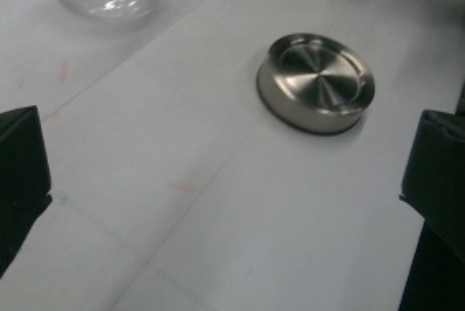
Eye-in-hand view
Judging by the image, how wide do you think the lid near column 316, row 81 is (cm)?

6.7

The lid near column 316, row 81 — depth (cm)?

21.6

